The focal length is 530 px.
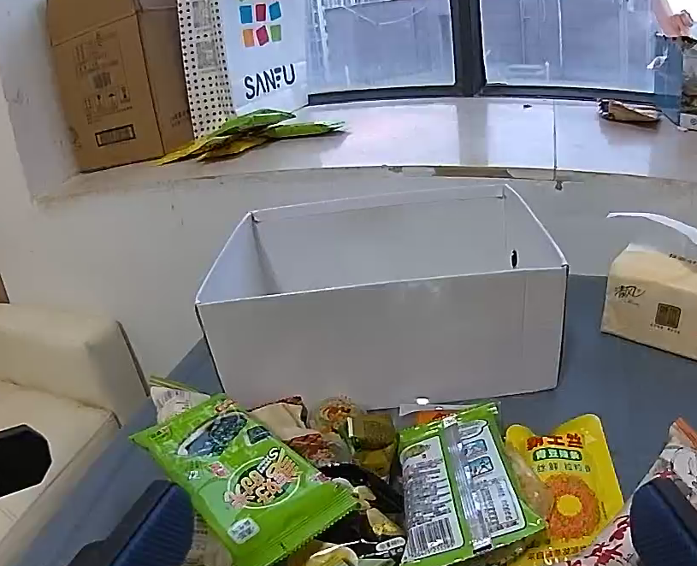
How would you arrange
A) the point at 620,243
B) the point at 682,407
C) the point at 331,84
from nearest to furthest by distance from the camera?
the point at 682,407, the point at 620,243, the point at 331,84

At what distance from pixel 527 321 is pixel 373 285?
0.406ft

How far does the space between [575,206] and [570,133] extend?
0.201 meters

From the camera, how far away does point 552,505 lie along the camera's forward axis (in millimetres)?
291

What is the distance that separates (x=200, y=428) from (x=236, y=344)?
0.093 m

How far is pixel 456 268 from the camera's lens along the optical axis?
584mm

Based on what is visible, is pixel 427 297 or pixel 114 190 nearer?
pixel 427 297

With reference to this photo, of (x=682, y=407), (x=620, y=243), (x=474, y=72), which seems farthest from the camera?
(x=474, y=72)

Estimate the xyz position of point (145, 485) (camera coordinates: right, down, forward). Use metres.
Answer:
(-0.172, 0.162, 0.390)

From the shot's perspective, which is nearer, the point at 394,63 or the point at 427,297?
the point at 427,297

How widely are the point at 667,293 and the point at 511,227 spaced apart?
0.619ft

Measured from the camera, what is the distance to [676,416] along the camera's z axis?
0.364m

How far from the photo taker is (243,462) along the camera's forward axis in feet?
0.994

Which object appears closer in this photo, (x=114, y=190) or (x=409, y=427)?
(x=409, y=427)

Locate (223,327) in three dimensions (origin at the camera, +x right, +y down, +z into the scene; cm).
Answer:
(-9.8, 3.3, 40.3)

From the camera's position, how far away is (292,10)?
3.459 ft

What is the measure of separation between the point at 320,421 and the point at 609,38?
3.240 ft

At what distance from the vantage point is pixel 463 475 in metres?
0.289

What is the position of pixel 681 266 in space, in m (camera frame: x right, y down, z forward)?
(0.305, -0.022, 0.416)

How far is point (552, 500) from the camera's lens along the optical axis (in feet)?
0.966

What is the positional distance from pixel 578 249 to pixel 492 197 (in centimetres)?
12.9

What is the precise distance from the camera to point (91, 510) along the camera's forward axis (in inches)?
14.59

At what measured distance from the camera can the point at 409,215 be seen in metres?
0.568
